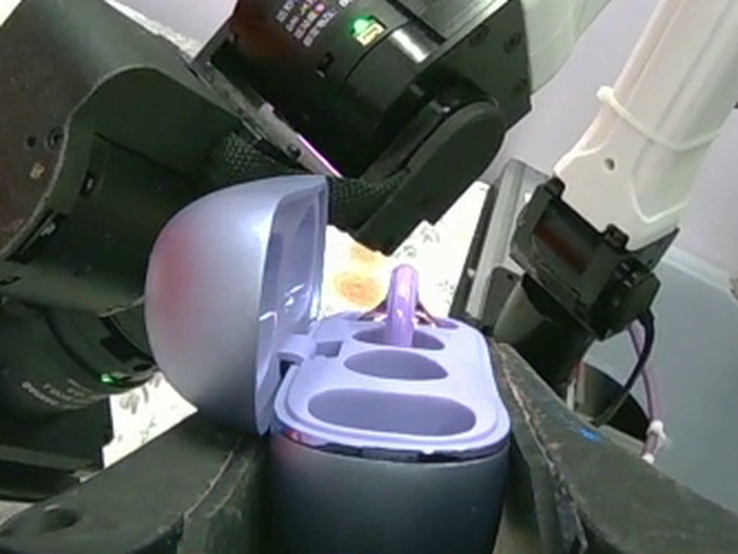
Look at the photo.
* **camera range to point (36,94):** 7.2 inches.
* **point (404,114) observed depth:** 9.0 inches.
* **point (253,384) depth estimate:** 3.7 inches.
* **which nearer point (154,419) or point (572,371):** Point (154,419).
* **point (260,484) distance to camera:** 3.9 inches.
* **depth at point (373,342):** 4.9 inches.
